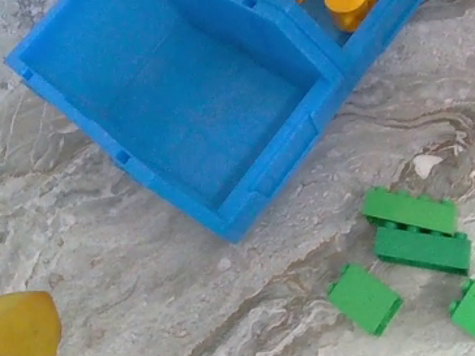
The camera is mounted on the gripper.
**Question:** Would cropping away the right half of this picture keep the small green brick seen at <423, 213> in view?
**Answer:** no

**Question:** Is the green lego seen at <359, 294> less or more of a hazard to an arm working on the right side of the view than to one on the left?
**Answer:** more

**Question:** If this photo were rotated a quarter turn anticlockwise, which part would the green lego seen at <359, 294> end up in, bottom or top?
**Answer:** top

